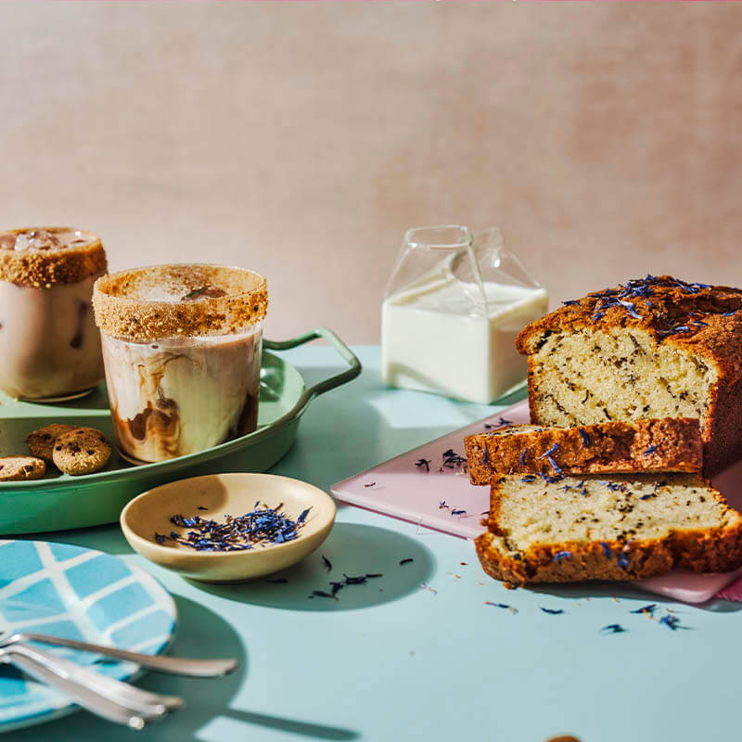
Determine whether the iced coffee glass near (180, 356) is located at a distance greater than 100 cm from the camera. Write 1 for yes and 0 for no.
0
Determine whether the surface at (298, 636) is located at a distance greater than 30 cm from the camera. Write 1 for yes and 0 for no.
1
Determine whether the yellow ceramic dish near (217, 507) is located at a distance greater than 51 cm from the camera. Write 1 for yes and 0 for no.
1
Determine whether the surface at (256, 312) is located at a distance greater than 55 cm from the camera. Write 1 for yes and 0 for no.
1
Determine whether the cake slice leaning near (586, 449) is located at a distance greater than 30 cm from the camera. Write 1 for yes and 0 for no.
1
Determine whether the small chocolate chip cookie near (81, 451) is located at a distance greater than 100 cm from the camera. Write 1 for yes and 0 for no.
0
